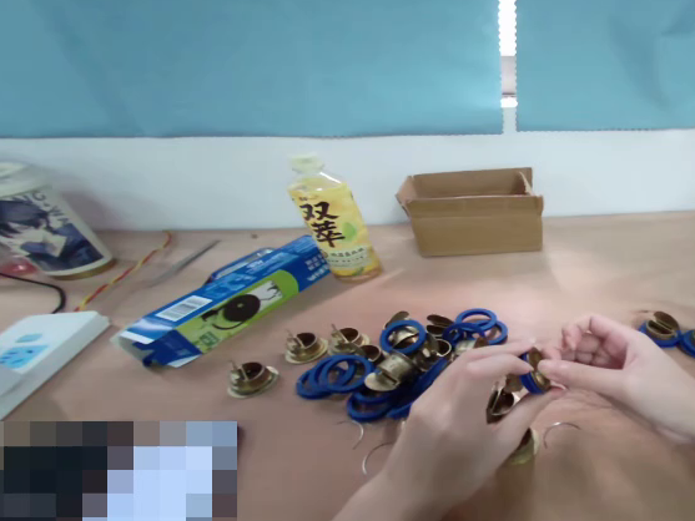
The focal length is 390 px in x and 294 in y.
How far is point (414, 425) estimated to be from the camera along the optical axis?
22.7 centimetres

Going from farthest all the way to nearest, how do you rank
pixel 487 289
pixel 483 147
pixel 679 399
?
pixel 483 147
pixel 487 289
pixel 679 399

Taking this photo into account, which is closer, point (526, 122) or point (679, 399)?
point (679, 399)

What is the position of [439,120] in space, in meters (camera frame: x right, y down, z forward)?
(0.113, -0.249, 0.525)

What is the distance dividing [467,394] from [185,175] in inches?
28.20

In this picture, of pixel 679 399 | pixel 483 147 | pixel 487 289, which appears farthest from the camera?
pixel 483 147

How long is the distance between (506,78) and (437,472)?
57.0 cm

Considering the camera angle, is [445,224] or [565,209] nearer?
[445,224]

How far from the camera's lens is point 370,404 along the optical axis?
1.209 feet

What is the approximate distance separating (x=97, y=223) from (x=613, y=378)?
34.75 inches

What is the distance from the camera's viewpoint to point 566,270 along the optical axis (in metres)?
0.449

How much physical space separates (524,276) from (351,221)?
8.88 inches

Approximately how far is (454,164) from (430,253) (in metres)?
0.219

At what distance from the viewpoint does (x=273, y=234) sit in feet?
2.488

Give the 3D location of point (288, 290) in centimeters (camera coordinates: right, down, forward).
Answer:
(-6.4, 4.9, 55.7)

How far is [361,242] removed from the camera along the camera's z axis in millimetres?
515

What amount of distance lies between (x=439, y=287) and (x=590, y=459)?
30.2cm

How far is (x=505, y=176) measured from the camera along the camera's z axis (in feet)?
1.726

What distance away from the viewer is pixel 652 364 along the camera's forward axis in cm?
20.2

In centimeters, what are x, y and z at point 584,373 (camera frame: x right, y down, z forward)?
(14.0, 9.7, 21.6)

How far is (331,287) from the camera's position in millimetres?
572

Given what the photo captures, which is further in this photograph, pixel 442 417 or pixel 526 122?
pixel 526 122

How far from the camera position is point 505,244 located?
0.505 meters
